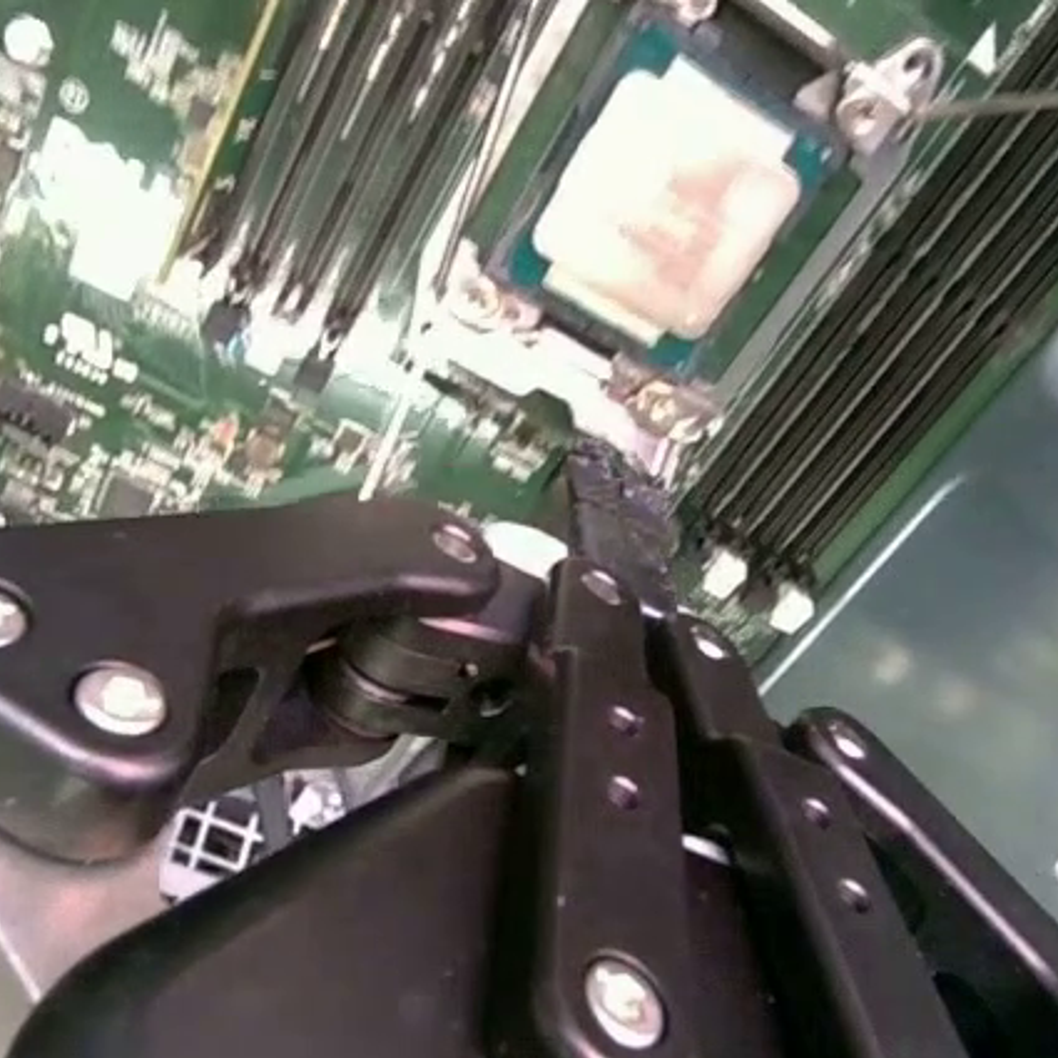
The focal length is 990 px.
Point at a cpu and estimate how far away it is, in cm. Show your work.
Location: (680, 210)
Edge pixels: (595, 317), (737, 98)
Apparent size = √((737 − 595)² + (317 − 98)²) = 261 px
Actual size ≈ 4.9 cm
Distance = focal length × actual size ÷ apparent size = 990 × 4.9 ÷ 261 = 18.6 cm
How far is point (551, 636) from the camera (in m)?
0.105
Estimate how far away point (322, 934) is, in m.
0.065
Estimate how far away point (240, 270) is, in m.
0.202
